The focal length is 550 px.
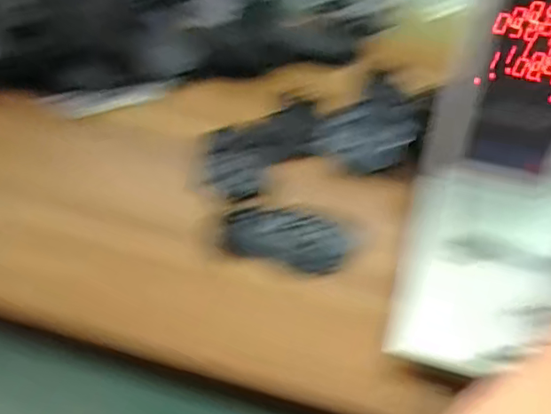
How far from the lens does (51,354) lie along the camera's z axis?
2.029 ft

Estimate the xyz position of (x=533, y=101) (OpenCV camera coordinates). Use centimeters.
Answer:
(20.6, -8.4, 43.0)

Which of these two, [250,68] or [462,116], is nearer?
[462,116]

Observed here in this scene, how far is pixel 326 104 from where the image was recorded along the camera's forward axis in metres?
0.608

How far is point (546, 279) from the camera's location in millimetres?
385

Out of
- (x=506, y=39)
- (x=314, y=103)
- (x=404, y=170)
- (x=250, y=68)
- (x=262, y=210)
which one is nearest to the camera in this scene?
(x=506, y=39)

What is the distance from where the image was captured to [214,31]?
636 millimetres

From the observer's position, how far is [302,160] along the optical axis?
0.539m

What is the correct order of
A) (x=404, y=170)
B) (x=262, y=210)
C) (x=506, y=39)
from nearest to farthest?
(x=506, y=39) < (x=262, y=210) < (x=404, y=170)

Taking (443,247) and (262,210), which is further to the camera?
(262,210)

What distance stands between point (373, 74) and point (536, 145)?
0.852 ft

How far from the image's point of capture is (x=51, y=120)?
0.581 meters

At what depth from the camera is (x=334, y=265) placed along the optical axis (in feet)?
1.434

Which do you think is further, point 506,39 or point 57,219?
point 57,219

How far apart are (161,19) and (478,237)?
547 millimetres

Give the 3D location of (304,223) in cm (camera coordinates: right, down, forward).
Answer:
(2.5, 1.4, 46.6)

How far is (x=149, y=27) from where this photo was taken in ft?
2.435

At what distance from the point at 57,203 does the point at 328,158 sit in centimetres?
29.9

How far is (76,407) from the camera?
27.94 inches

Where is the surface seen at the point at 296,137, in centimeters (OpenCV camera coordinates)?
(2.2, -7.1, 56.2)

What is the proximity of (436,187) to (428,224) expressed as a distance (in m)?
0.042

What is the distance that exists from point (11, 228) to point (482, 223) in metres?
0.468

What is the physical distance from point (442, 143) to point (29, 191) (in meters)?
0.431
